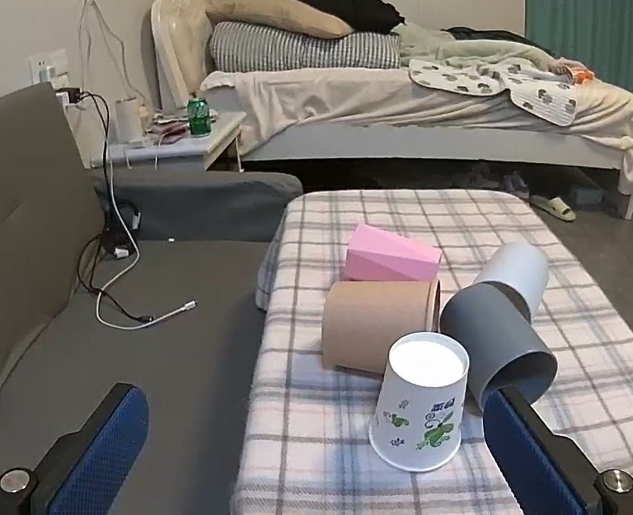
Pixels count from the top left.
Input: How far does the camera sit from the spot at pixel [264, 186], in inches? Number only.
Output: 39.1
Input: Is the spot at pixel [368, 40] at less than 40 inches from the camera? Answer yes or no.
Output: no
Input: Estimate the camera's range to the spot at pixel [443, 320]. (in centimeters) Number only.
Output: 37.1
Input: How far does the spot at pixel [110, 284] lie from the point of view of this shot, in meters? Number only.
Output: 0.880
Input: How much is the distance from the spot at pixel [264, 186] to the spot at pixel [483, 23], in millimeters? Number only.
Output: 2625
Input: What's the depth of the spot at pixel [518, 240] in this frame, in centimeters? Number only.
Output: 57.2
